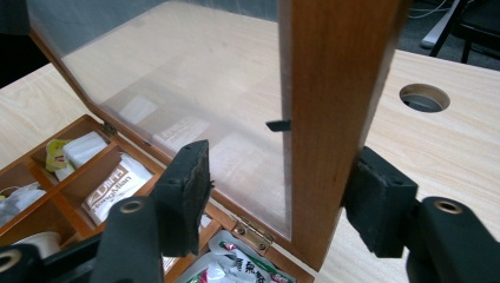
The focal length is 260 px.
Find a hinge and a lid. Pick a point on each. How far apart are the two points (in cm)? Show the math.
Hinge: at (257, 238), depth ~ 15.5 cm
Lid: at (171, 65), depth ~ 8.7 cm
Difference in the image plane ~ 9.1 cm
Depth difference = 15.5 - 8.7 = 6.8 cm
Straight-line distance = sqrt(difference in the image plane**2 + depth difference**2) = sqrt(9.1**2 + 6.8**2) = 11.4 cm
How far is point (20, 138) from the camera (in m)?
0.33
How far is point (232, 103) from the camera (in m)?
0.08
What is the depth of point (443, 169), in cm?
22.7
